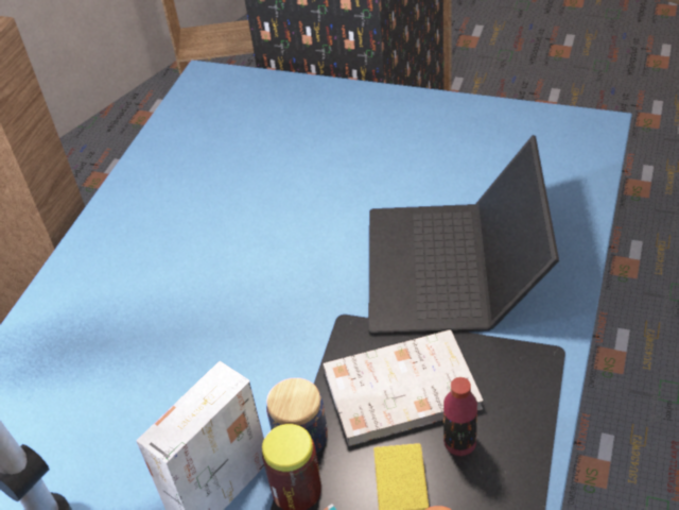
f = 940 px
[request] What is the depth value of the book @ (396, 386)? [cm] No need to be exact. Spell it out.
[reply] One hundred fifty-three centimetres
[request] Guess how far the box @ (206, 443) is from the lens. [cm] No need to be exact. Spell it out.
[reply] One hundred thirty-one centimetres
[request] Could you tell me how far apart the box @ (206, 443) and the spot at pixel (377, 231) really are? [cm] No need to be exact. Spell it out.
[reply] Sixty-three centimetres
[request] i need the depth for the bottle @ (459, 418)
[cm] No need to be exact. Spell it out.
[reply] One hundred thirty-eight centimetres
[request] For this image, determine the depth of the laptop @ (462, 255). [cm] No need to be exact. Spell it out.
[reply] One hundred seventy-three centimetres
[request] Depth reading at the spot at pixel (475, 143)? [cm] No need to be exact. Spell it out.
[reply] One hundred ninety-seven centimetres
